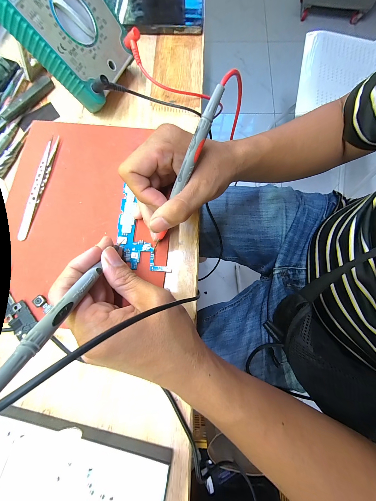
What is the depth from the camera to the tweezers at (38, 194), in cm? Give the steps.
Edges: (55, 139), (20, 241)
True size across the line of sight ≈ 12.5 cm
Apparent size = sqrt((55 - 20)^2 + (241 - 139)^2) = 108 px
Focal length ≈ 190 px
Distance = focal length * true size / apparent size = 190 * 12.5 / 108 = 22.0 cm
